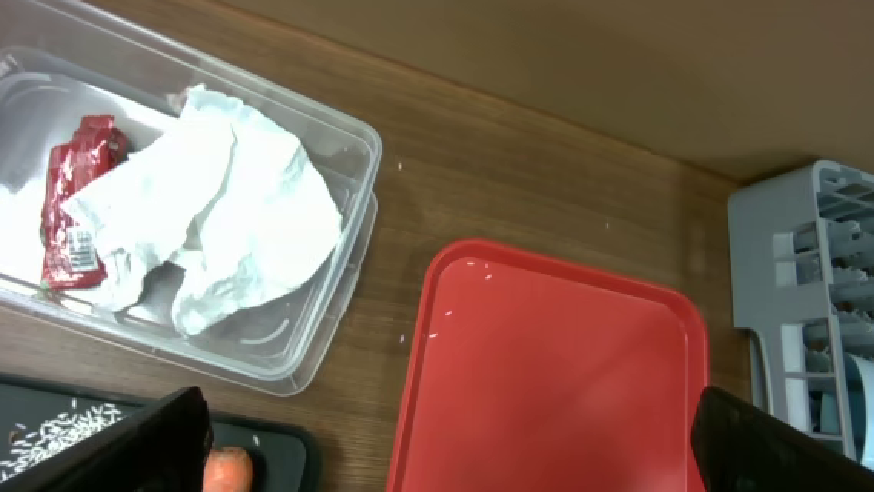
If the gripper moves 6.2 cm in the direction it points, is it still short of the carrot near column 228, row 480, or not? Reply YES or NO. YES.
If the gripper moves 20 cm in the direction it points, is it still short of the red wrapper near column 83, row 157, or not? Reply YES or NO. YES.
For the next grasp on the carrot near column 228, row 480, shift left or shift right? left
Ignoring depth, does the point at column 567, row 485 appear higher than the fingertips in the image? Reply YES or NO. NO.
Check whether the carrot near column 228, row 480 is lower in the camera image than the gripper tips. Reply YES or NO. YES.
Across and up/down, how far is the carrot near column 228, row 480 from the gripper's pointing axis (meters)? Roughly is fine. 0.15 to the left and 0.22 down
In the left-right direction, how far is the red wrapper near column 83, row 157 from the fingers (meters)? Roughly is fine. 0.27 to the left
